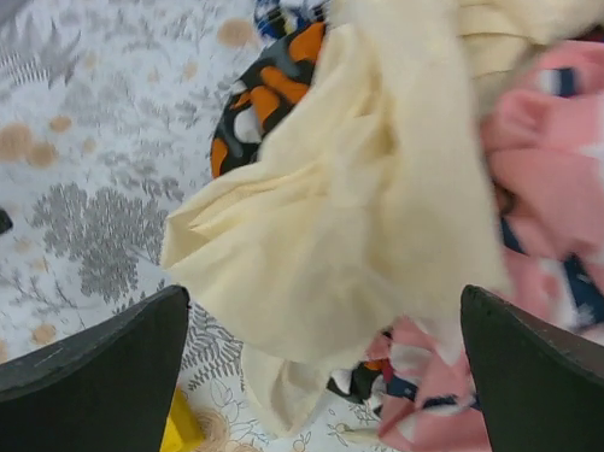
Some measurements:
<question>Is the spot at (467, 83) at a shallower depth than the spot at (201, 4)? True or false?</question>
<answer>true</answer>
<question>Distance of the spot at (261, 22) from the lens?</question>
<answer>It's 51.2cm away.</answer>
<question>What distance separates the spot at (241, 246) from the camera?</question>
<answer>The depth is 21.6cm.</answer>
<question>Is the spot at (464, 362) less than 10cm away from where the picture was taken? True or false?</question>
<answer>false</answer>
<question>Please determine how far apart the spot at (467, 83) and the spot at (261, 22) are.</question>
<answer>It's about 35.9cm.</answer>
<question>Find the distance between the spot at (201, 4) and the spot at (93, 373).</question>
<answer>The distance is about 54.1cm.</answer>
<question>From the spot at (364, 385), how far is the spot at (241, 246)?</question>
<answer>About 19.3cm.</answer>
